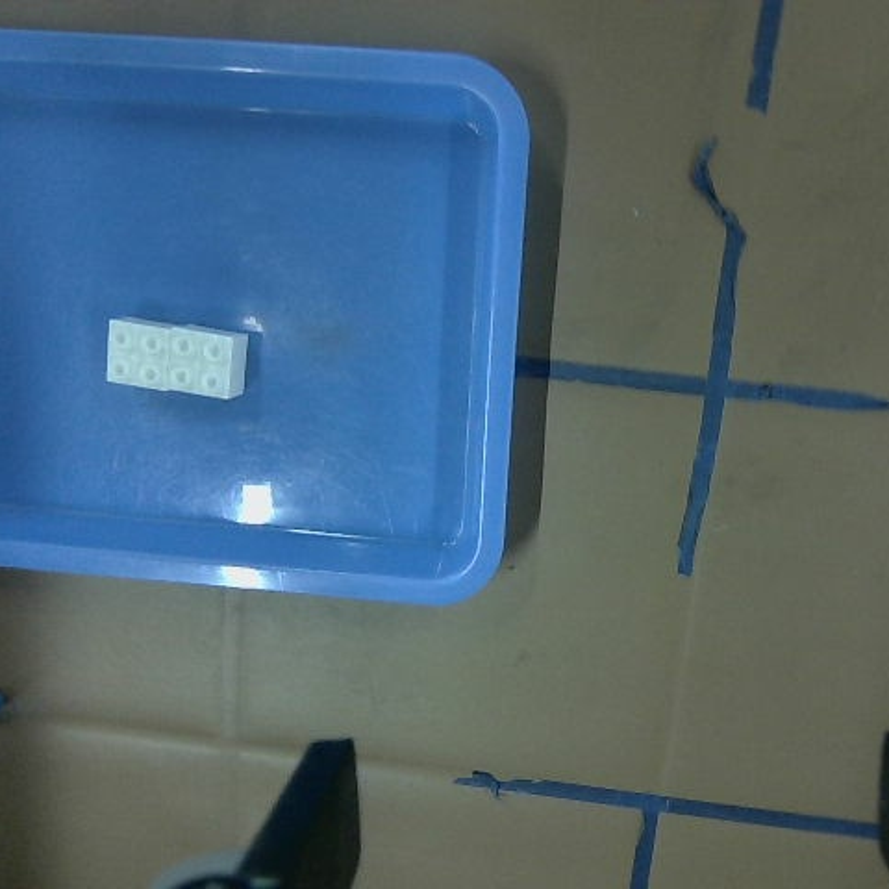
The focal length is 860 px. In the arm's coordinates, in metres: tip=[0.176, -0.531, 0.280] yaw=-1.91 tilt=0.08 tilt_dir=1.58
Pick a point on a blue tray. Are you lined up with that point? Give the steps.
Blue tray: at (313, 199)
Spot straight below the gripper: (616, 477)
Gap right in the image: about -0.148 m
Gap up in the image: about 0.145 m
Image right, in the arm's axes = (cos(yaw), sin(yaw)) = (cos(-1.91), sin(-1.91)) = (-0.333, -0.943)
Image up, in the arm's axes = (-sin(yaw), cos(yaw)) = (0.943, -0.333)
Move = gap right * image right + gap up * image up = -0.148 * (-0.333, -0.943) + 0.145 * (0.943, -0.333) = (0.186, 0.091) m
New position = tip + move = (0.176, -0.531) + (0.186, 0.091) = (0.362, -0.440) m
Length of the move = sqrt(0.186^2 + 0.091^2) = 0.207 m
Lined up (within 0.02 m)? 0.207 >= 0.02, so no
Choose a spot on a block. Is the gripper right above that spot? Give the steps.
Block: at (136, 343)
Spot straight below the gripper: (616, 477)
Gap right in the image: about -0.239 m
Gap up in the image: about 0.076 m
Image right, in the arm's axes = (cos(yaw), sin(yaw)) = (cos(-1.91), sin(-1.91)) = (-0.333, -0.943)
Image up, in the arm's axes = (-sin(yaw), cos(yaw)) = (0.943, -0.333)
Move = gap right * image right + gap up * image up = -0.239 * (-0.333, -0.943) + 0.076 * (0.943, -0.333) = (0.151, 0.200) m
New position = tip + move = (0.176, -0.531) + (0.151, 0.200) = (0.327, -0.331) m
Length of the move = sqrt(0.151^2 + 0.200^2) = 0.251 m
Lined up (within 0.02 m)? 0.251 >= 0.02, so no
